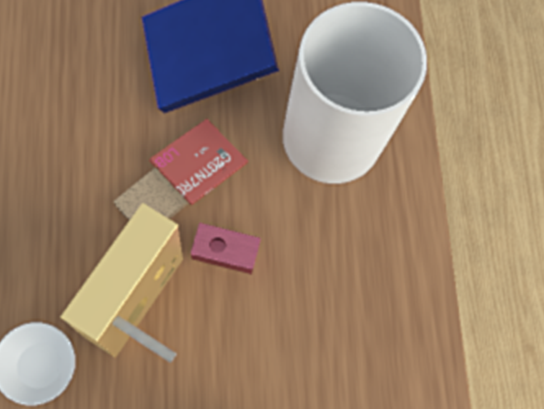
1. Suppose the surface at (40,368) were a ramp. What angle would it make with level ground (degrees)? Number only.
0
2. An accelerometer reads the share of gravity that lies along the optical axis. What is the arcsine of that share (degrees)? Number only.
69
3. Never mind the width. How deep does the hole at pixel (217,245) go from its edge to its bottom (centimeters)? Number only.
1
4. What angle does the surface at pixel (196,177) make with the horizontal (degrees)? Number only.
10
